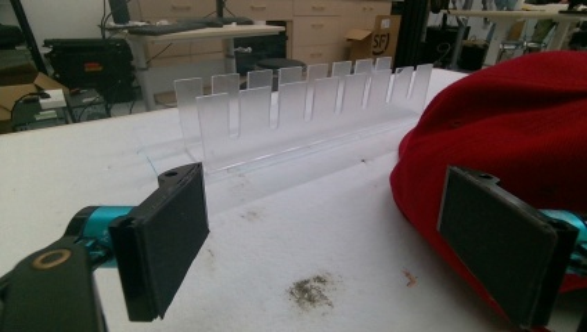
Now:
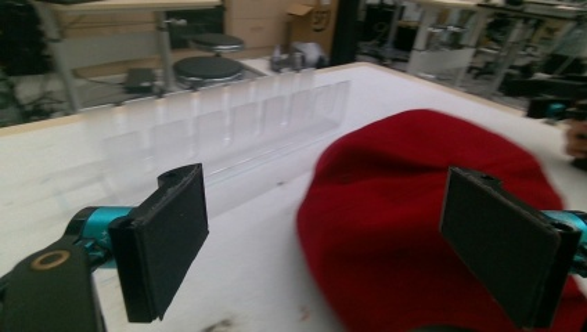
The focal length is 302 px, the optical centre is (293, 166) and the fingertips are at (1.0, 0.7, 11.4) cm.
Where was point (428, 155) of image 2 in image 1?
[573, 83]
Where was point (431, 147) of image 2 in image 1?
[574, 75]
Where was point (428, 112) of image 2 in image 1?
[556, 52]
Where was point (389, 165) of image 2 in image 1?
[518, 99]
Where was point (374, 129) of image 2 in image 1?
[491, 69]
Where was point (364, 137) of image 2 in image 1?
[480, 76]
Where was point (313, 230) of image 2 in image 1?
[421, 178]
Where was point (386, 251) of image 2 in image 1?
[529, 186]
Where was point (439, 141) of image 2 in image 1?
[585, 70]
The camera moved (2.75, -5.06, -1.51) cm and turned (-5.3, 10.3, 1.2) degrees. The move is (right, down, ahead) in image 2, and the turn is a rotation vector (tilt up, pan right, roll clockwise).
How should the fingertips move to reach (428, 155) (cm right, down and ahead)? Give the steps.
In image 1: (573, 83)
Lens distortion: small
Without the rotation = (573, 83) rotated by (5.3, -10.3, -1.2) degrees = (490, 61)
Shift in y = 61 − 155 = -94 px
Pixels from centre = 61 − 166 = -105 px
Depth = (focal length × move down − pixels from centre × move ahead) / shift = (302 × (-5.06) − (-105) × (-1.51)) / (-94) = (-1528.12 − 158.55) / (-94) = -1686.67 / (-94) = 17.9 cm
Right of the camera = (x − centre x) × depth / focal length = (428 − 293) × 17.9 / 302 = 8.0 cm
Down from the camera = (y − centre y) × depth / focal length = (155 − 166) × 17.9 / 302 = -0.7 cm
From the fingertips = (right, down, depth) − fingertips = (8.0, -0.7, 17.9) − (1.0, 0.7, 11.4) = (7.0, -1.4, 6.5) cm
Would the fingertips close on that exact spot? no
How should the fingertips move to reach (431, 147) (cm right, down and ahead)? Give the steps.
In image 1: (574, 75)
Lens distortion: small
Without the rotation = (574, 75) rotated by (5.3, -10.3, -1.2) degrees = (491, 53)
Shift in y = 53 − 147 = -94 px
Pixels from centre = 53 − 166 = -113 px
Depth = (focal length × move down − pixels from centre × move ahead) / shift = (302 × (-5.06) − (-113) × (-1.51)) / (-94) = (-1528.12 − 170.63) / (-94) = -1698.75 / (-94) = 18.1 cm
Right of the camera = (x − centre x) × depth / focal length = (431 − 293) × 18.1 / 302 = 8.3 cm
Down from the camera = (y − centre y) × depth / focal length = (147 − 166) × 18.1 / 302 = -1.1 cm
From the fingertips = (right, down, depth) − fingertips = (8.3, -1.1, 18.1) − (1.0, 0.7, 11.4) = (7.3, -1.8, 6.7) cm
Would the fingertips close on that exact spot? no
